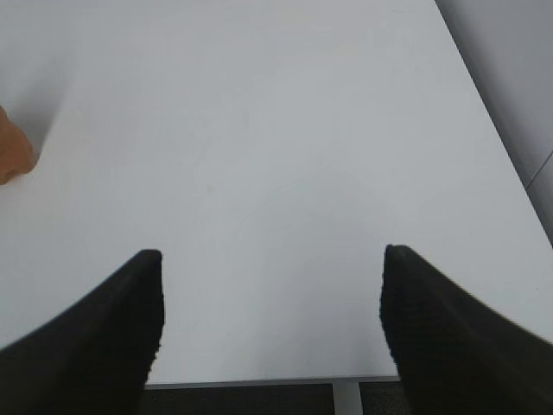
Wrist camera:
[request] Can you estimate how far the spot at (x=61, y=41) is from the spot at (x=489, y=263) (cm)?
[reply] Roughly 59.4 centimeters.
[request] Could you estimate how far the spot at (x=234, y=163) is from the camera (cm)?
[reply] Looks like 45.9 centimeters.
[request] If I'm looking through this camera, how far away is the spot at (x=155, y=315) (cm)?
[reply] Roughly 11.2 centimeters.
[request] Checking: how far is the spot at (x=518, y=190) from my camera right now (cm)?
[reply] Looks like 43.5 centimeters.
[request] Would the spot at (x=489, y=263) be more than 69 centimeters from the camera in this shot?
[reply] no
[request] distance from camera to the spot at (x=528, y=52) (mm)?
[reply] Looks like 498 millimeters.
